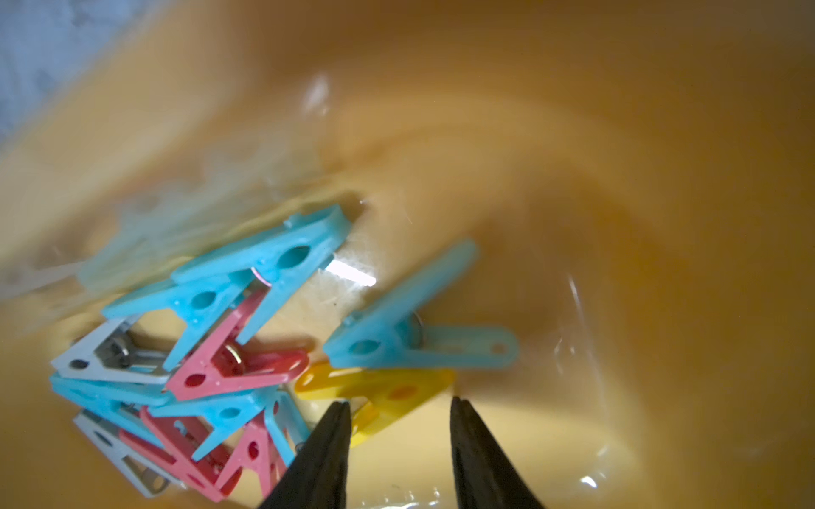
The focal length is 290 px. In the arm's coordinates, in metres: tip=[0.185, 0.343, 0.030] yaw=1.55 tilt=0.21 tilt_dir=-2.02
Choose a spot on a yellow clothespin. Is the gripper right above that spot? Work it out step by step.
Yellow clothespin: pixel (394, 389)
Spot straight below the gripper: (403, 416)
Error right in the image ≈ -0.002 m
Error up in the image ≈ 0.013 m
Image right, in the arm's axes = (cos(yaw), sin(yaw)) = (cos(1.55), sin(1.55)) = (0.021, 1.000)
Image up, in the arm's axes = (-sin(yaw), cos(yaw)) = (-1.000, 0.021)
Move = error right × image right + error up × image up = -0.002 × (0.021, 1.000) + 0.013 × (-1.000, 0.021) = (-0.013, -0.002) m
Target = tip + move = (0.185, 0.343) + (-0.013, -0.002) = (0.172, 0.341) m
Length of the move = √((-0.013)² + (-0.002)²) = 0.013 m
Lined up (within 0.02 m)? 0.013 < 0.02, so yes
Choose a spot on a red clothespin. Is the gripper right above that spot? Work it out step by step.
Red clothespin: pixel (219, 370)
Spot straight below the gripper: (403, 416)
Error right in the image ≈ -0.066 m
Error up in the image ≈ 0.009 m
Image right, in the arm's axes = (cos(yaw), sin(yaw)) = (cos(1.55), sin(1.55)) = (0.021, 1.000)
Image up, in the arm's axes = (-sin(yaw), cos(yaw)) = (-1.000, 0.021)
Move = error right × image right + error up × image up = -0.066 × (0.021, 1.000) + 0.009 × (-1.000, 0.021) = (-0.010, -0.066) m
Target = tip + move = (0.185, 0.343) + (-0.010, -0.066) = (0.175, 0.277) m
Length of the move = √((-0.010)² + (-0.066)²) = 0.067 m
Lined up (within 0.02 m)? 0.067 ≥ 0.02, so no
